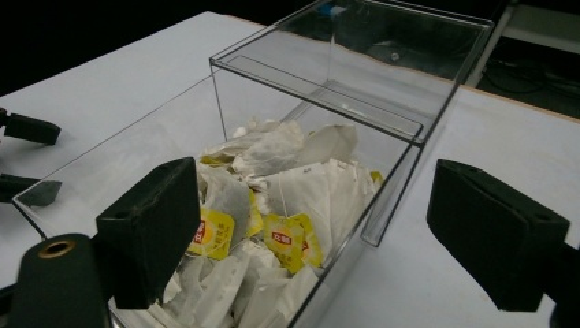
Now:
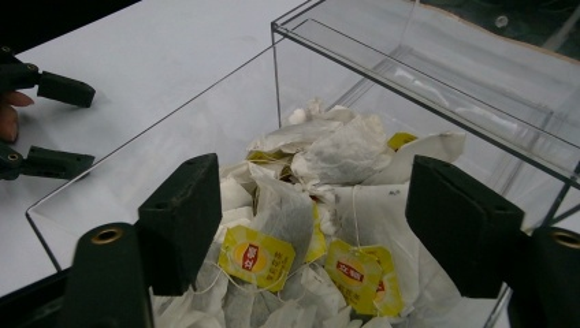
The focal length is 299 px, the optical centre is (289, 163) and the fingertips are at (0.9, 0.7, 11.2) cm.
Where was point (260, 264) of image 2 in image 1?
[208, 236]
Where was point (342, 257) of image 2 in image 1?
[274, 227]
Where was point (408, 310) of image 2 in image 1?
[327, 261]
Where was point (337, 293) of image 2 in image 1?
[271, 254]
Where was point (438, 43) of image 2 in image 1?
[357, 76]
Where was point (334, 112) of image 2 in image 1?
[266, 125]
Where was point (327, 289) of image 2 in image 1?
[263, 251]
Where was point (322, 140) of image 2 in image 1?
[256, 144]
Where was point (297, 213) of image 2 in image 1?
[234, 191]
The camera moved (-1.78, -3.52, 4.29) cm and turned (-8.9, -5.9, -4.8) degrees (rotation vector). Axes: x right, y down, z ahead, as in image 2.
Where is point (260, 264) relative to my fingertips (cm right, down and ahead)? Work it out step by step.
In image 1: (208, 236)
Lens distortion: small
Without the rotation = (208, 236) rotated by (8.9, 5.9, 4.8) degrees = (238, 182)
Disparity in y = 182 − 264 = -82 px
Pixels from centre = 182 − 163 = 19 px
Depth = (focal length × move down − pixels from centre × move ahead) ÷ disparity = (299 × (-3.52) − 19 × 4.29) ÷ (-82) = (-1052.48 − 81.51) ÷ (-82) = -1133.99 ÷ (-82) = 13.8 cm
Right of the camera = (x − centre x) × depth ÷ focal length = (260 − 289) × 13.8 ÷ 299 = -1.3 cm
Down from the camera = (y − centre y) × depth ÷ focal length = (264 − 163) × 13.8 ÷ 299 = 4.7 cm
Offset = (right, down, depth) − fingertips = (-1.3, 4.7, 13.8) − (0.9, 0.7, 11.2) = (-2.2, 4.0, 2.6) cm
Between the fingers? no
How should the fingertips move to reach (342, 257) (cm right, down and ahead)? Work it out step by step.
In image 1: (274, 227)
Lens distortion: small
Without the rotation = (274, 227) rotated by (8.9, 5.9, 4.8) degrees = (302, 179)
Disparity in y = 179 − 257 = -78 px
Pixels from centre = 179 − 163 = 16 px
Depth = (focal length × move down − pixels from centre × move ahead) ÷ disparity = (299 × (-3.52) − 16 × 4.29) ÷ (-78) = (-1052.48 − 68.64) ÷ (-78) = -1121.12 ÷ (-78) = 14.4 cm
Right of the camera = (x − centre x) × depth ÷ focal length = (342 − 289) × 14.4 ÷ 299 = 2.6 cm
Down from the camera = (y − centre y) × depth ÷ focal length = (257 − 163) × 14.4 ÷ 299 = 4.5 cm
Offset = (right, down, depth) − fingertips = (2.6, 4.5, 14.4) − (0.9, 0.7, 11.2) = (1.7, 3.8, 3.2) cm
Between the fingers? no
